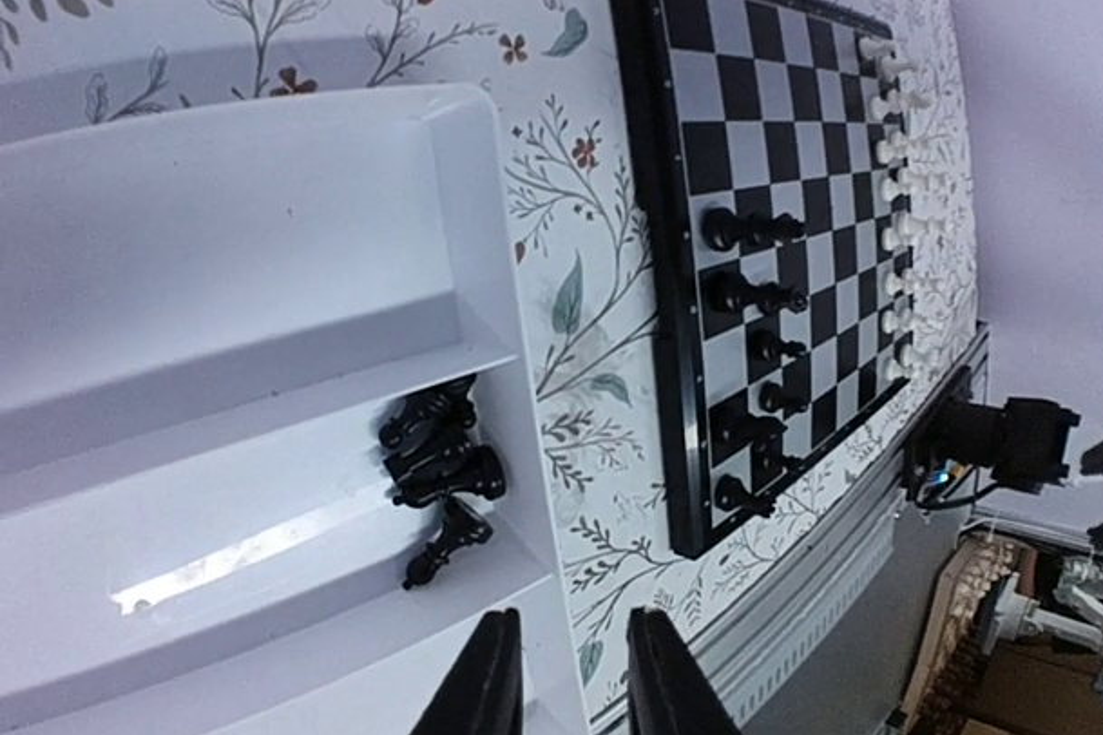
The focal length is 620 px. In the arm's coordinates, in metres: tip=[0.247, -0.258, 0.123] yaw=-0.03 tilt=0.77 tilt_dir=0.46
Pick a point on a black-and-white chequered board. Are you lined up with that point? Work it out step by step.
Black-and-white chequered board: at (750, 87)
Going straight down, the gripper lands at: (339, 458)
Offset right in the picture ≈ 0.193 m
Offset up in the picture ≈ 0.143 m
Picture right, in the arm's axes = (cos(yaw), sin(yaw)) = (cos(-0.03), sin(-0.03)) = (1.000, -0.030)
Picture up, in the arm's axes = (-sin(yaw), cos(yaw)) = (0.030, 1.000)
Move = offset right × picture right + offset up × picture up = 0.193 × (1.000, -0.030) + 0.143 × (0.030, 1.000) = (0.197, 0.137) m
Goal = tip + move = (0.247, -0.258) + (0.197, 0.137) = (0.444, -0.121) m
Length of the move = √(0.197² + 0.137²) = 0.240 m
Lined up (within 0.02 m)? 0.240 ≥ 0.02, so no
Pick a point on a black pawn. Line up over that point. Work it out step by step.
Black pawn: at (464, 529)
Going straight down, the gripper lands at: (339, 458)
Offset right in the picture ≈ 0.038 m
Offset up in the picture ≈ -0.030 m
Picture right, in the arm's axes = (cos(yaw), sin(yaw)) = (cos(-0.03), sin(-0.03)) = (1.000, -0.030)
Picture up, in the arm's axes = (-sin(yaw), cos(yaw)) = (0.030, 1.000)
Move = offset right × picture right + offset up × picture up = 0.038 × (1.000, -0.030) + (-0.030) × (0.030, 1.000) = (0.037, -0.031) m
Goal = tip + move = (0.247, -0.258) + (0.037, -0.031) = (0.284, -0.289) m
Length of the move = √(0.037² + (-0.031)²) = 0.048 m
Already lined up (within 0.02 m)? 0.048 ≥ 0.02, so no
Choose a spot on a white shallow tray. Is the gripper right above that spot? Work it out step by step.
White shallow tray: at (230, 277)
Going straight down, the gripper lands at: (339, 458)
Offset right in the picture ≈ -0.030 m
Offset up in the picture ≈ 0.057 m
Picture right, in the arm's axes = (cos(yaw), sin(yaw)) = (cos(-0.03), sin(-0.03)) = (1.000, -0.030)
Picture up, in the arm's axes = (-sin(yaw), cos(yaw)) = (0.030, 1.000)
Move = offset right × picture right + offset up × picture up = -0.030 × (1.000, -0.030) + 0.057 × (0.030, 1.000) = (-0.028, 0.058) m
Goal = tip + move = (0.247, -0.258) + (-0.028, 0.058) = (0.219, -0.200) m
Length of the move = √((-0.028)² + 0.058²) = 0.064 m
Lined up (within 0.02 m)? 0.064 ≥ 0.02, so no
